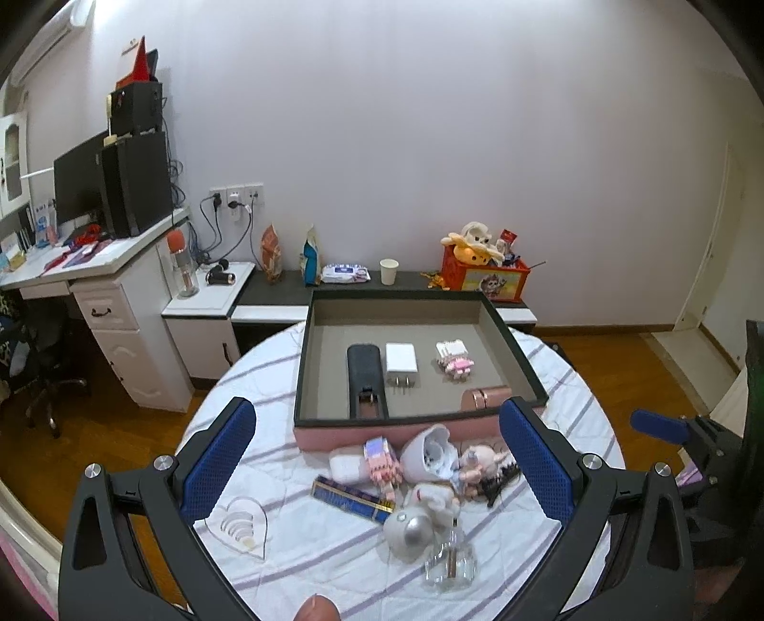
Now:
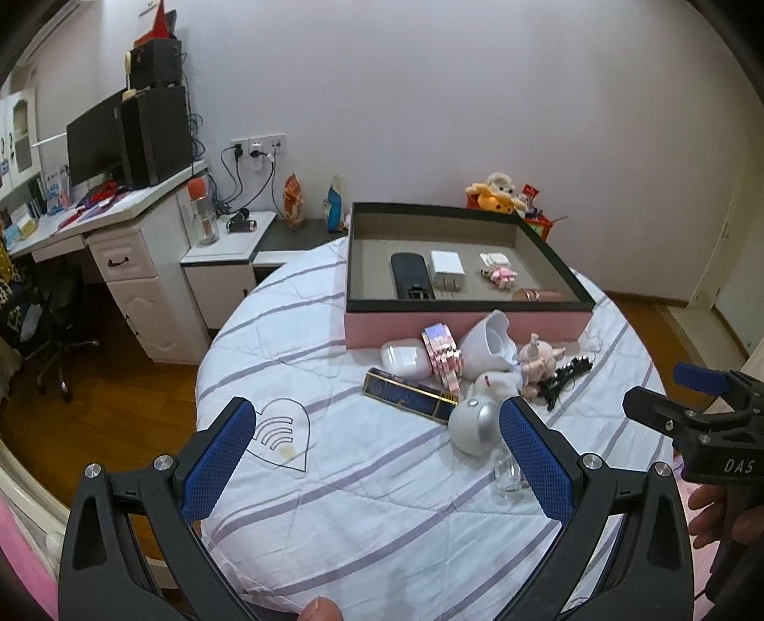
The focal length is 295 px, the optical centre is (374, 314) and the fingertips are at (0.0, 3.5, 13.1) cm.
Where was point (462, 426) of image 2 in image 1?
[393, 533]
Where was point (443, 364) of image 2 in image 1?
[379, 479]
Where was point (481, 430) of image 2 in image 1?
[408, 538]
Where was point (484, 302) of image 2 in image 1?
[425, 417]
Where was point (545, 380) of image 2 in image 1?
[486, 481]
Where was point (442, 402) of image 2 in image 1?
[379, 510]
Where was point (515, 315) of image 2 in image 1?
[458, 423]
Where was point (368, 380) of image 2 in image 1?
[315, 487]
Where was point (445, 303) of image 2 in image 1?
[386, 420]
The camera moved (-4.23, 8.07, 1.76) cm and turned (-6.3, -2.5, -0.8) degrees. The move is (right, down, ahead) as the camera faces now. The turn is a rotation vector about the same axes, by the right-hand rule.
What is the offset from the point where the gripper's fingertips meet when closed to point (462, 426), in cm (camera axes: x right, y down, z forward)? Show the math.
Match in image 1: (393, 533)
Lens distortion: too large to triangulate
Estimated depth: about 19.5 cm
Right of the camera: about 6.3 cm
Down from the camera: about 8.0 cm
Offset = (right, down, depth) - fingertips = (6.3, 8.0, 19.5) - (0.0, 3.5, 13.1) = (6.3, 4.5, 6.4) cm
Between the fingers? no
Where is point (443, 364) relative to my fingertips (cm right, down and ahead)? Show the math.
Match in image 1: (379, 479)
Lens distortion: too large to triangulate
Estimated depth: about 22.8 cm
Right of the camera: about 5.4 cm
Down from the camera: about 4.0 cm
Offset = (right, down, depth) - fingertips = (5.4, 4.0, 22.8) - (0.0, 3.5, 13.1) = (5.4, 0.5, 9.7) cm
Between the fingers? no
